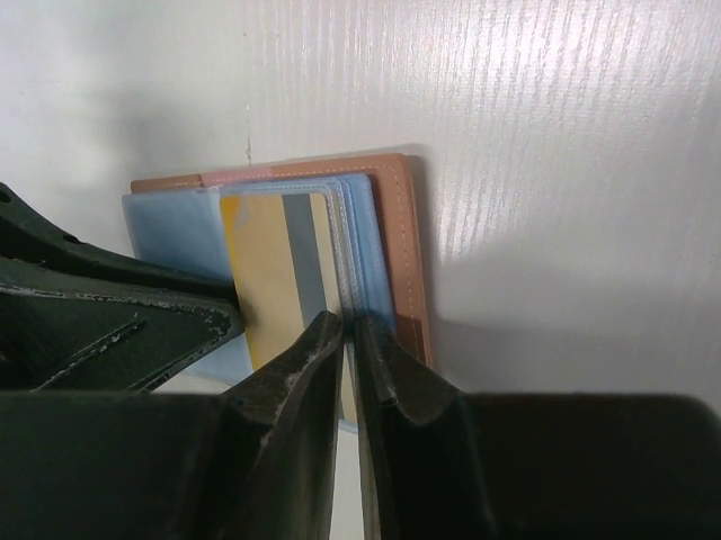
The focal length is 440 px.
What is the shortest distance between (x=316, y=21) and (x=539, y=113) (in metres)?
0.08

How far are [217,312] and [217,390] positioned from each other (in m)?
0.08

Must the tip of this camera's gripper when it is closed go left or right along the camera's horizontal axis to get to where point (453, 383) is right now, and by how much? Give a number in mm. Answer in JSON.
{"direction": "right", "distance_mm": 34}

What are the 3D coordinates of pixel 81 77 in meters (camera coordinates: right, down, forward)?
(-0.148, -0.102, 0.234)

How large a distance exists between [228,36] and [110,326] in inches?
4.62

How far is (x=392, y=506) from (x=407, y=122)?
4.12 inches

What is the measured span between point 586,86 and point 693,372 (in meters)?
0.07

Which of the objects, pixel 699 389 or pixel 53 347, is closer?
pixel 699 389

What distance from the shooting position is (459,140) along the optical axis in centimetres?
12.4

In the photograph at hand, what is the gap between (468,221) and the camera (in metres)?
0.13

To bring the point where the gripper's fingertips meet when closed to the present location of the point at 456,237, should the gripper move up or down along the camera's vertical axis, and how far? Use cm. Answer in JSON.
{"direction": "up", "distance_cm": 2.7}

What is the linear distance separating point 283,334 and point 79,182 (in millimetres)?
185

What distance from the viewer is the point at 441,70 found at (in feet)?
0.40

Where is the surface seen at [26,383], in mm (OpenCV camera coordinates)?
(-118, 42, 156)

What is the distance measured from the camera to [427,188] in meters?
0.13

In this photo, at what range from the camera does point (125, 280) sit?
0.18 meters

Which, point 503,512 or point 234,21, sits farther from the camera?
point 234,21

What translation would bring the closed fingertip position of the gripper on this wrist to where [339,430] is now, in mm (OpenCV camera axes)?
(-5, 48, 31)

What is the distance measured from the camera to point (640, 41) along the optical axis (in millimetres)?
95

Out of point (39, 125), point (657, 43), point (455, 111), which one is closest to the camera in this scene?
point (657, 43)

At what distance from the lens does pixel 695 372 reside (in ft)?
0.34

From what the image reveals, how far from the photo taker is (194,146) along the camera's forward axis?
7.61 inches

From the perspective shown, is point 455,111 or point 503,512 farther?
point 455,111

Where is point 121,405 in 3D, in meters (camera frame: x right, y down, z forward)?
(-0.018, 0.010, 0.033)

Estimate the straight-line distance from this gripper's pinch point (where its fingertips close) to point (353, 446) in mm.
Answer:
64

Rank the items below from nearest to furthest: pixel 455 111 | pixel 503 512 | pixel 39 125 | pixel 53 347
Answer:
pixel 503 512, pixel 455 111, pixel 53 347, pixel 39 125

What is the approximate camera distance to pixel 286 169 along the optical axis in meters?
0.16
